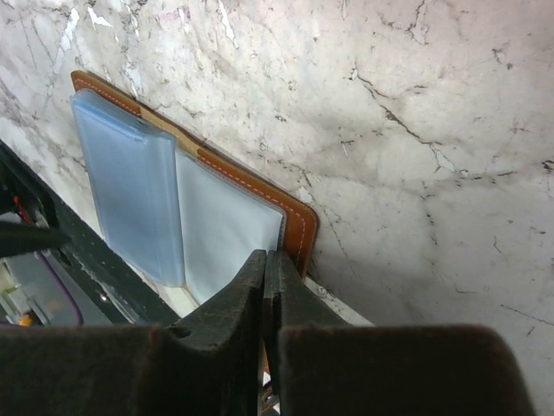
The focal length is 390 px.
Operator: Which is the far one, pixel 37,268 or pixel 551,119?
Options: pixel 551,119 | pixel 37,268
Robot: pixel 37,268
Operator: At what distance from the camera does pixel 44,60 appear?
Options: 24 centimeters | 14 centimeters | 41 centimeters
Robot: 24 centimeters
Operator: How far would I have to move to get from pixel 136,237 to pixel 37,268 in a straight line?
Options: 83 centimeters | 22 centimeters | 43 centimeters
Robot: 43 centimeters
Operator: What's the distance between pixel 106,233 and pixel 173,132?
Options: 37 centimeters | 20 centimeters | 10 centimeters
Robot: 10 centimeters
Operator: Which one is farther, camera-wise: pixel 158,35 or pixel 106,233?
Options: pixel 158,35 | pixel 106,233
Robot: pixel 106,233
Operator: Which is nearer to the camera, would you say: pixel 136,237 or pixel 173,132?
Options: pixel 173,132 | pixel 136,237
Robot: pixel 173,132
